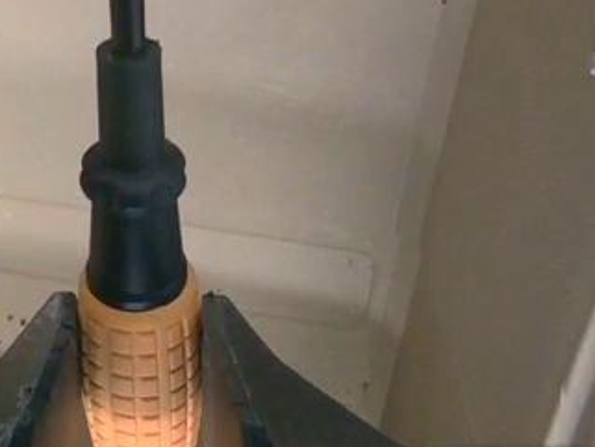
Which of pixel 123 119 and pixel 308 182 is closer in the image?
pixel 123 119

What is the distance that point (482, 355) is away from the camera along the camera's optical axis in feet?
0.72

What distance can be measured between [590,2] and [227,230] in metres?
0.18

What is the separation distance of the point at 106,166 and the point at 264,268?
0.22 metres

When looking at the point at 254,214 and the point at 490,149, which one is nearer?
the point at 490,149

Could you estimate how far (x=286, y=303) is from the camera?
13.45 inches

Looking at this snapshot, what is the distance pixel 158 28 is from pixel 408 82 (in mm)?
92

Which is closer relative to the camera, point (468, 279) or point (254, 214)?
point (468, 279)

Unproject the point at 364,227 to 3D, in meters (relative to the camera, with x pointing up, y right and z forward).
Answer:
(-0.001, 0.025, 0.324)

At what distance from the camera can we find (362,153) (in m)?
0.31

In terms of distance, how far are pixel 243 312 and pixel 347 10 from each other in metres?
0.13

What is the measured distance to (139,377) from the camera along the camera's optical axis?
133mm

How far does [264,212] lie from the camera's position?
0.32 meters

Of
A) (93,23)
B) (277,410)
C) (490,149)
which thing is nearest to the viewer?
(277,410)

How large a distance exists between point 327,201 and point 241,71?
6.1 cm

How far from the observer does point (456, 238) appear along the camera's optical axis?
266 millimetres

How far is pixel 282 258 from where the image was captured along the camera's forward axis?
33.2 cm

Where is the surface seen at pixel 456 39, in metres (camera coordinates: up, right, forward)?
(0.063, 0.053, 0.289)

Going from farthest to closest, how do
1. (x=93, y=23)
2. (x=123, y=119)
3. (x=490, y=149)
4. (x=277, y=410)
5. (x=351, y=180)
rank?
(x=351, y=180) → (x=93, y=23) → (x=490, y=149) → (x=123, y=119) → (x=277, y=410)

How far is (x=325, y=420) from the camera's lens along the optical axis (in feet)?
0.29

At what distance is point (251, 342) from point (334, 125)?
198 millimetres

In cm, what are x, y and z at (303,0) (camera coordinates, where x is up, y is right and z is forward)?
(7.8, 0.1, 28.4)

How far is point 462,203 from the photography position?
0.868 ft
